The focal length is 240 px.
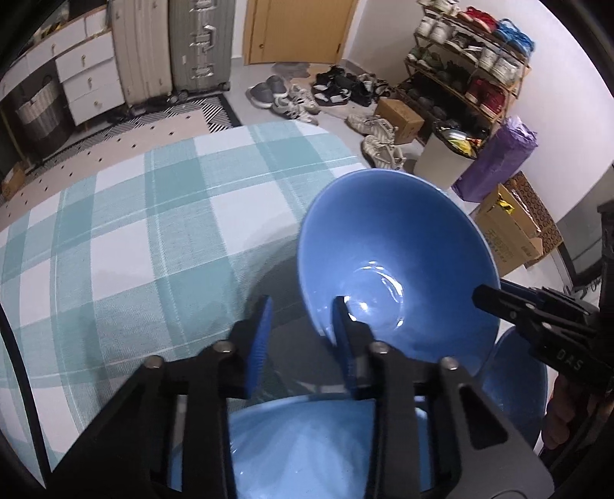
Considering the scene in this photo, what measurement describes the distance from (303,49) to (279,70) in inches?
16.32

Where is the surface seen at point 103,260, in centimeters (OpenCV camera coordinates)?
(-22.6, 2.3, 19.9)

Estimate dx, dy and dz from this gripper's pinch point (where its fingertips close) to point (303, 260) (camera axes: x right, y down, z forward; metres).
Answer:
(0.002, -0.023, 0.002)

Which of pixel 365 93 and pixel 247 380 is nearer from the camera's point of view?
pixel 247 380

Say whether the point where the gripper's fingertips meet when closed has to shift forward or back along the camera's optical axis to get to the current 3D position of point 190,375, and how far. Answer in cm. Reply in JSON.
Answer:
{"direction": "back", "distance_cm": 6.9}

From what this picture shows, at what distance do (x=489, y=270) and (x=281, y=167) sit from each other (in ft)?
0.921

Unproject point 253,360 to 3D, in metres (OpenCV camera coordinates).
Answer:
(-0.018, 0.046, 0.080)

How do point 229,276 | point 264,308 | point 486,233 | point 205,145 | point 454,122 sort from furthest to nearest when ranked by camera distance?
point 454,122 → point 486,233 → point 205,145 → point 229,276 → point 264,308

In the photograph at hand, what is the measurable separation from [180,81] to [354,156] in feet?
4.952

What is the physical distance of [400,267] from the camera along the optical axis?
0.215 metres

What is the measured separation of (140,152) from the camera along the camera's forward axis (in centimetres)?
100.3

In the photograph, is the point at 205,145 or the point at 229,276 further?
the point at 205,145

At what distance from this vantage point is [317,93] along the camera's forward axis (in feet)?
4.783

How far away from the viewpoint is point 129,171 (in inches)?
10.46

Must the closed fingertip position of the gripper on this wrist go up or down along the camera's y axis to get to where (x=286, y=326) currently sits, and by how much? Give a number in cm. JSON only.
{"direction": "down", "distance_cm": 4.6}

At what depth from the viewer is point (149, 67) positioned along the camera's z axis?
94.1 cm

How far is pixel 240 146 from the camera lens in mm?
324

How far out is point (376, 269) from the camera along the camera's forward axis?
0.218 metres

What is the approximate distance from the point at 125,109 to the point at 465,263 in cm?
187.1

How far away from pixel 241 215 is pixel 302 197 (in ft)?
0.264

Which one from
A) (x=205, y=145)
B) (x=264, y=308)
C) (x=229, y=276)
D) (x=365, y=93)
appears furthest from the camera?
(x=365, y=93)

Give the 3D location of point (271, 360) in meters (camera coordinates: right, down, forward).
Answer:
(-0.026, 0.109, 0.194)

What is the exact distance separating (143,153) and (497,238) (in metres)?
1.377

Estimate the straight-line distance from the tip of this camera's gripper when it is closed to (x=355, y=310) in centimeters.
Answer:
8.9

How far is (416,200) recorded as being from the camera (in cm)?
19.7

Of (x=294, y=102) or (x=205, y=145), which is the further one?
(x=294, y=102)

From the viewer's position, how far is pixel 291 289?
0.231 meters
